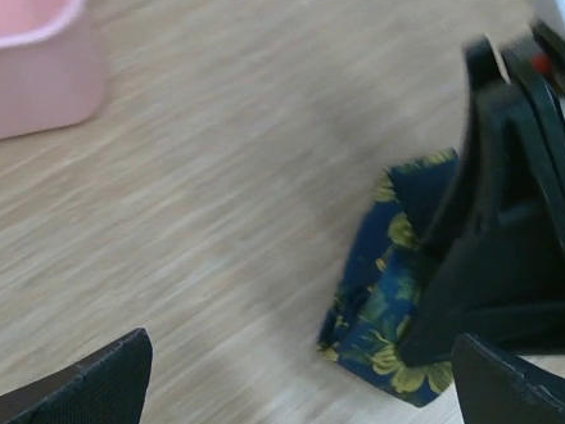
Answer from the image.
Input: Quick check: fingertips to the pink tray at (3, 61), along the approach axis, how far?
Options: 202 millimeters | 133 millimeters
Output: 133 millimeters
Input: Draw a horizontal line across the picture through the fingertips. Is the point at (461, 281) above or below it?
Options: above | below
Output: above
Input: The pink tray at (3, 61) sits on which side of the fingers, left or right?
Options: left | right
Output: left
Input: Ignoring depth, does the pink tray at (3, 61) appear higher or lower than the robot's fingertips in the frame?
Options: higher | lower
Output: higher
